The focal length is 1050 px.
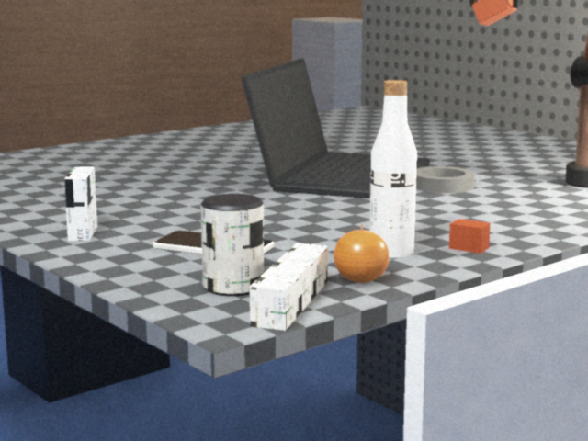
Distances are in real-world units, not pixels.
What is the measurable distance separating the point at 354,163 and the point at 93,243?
63.4 centimetres

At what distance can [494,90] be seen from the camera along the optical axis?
238.4cm

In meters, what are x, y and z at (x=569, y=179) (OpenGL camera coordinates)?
(0.476, 0.071, -1.817)

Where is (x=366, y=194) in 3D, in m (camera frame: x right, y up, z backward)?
(0.119, 0.043, -1.727)

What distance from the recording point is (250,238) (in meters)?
1.233

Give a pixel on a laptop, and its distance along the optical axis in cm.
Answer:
(301, 137), 193.8 cm

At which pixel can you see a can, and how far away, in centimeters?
(231, 243), 122.6 centimeters

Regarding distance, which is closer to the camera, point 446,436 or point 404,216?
point 446,436

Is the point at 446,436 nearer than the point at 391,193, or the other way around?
the point at 446,436

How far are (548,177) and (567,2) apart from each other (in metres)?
0.506

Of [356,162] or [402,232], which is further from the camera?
[356,162]

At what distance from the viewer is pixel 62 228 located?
1.548m

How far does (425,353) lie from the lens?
821 mm

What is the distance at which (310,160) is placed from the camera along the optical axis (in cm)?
196.1

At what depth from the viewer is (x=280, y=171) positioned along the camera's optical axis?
5.945 feet

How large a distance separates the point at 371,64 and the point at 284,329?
164.2 centimetres

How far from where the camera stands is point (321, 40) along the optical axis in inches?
169.21

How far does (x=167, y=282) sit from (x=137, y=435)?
1.490 m

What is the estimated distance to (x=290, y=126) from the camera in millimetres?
1896
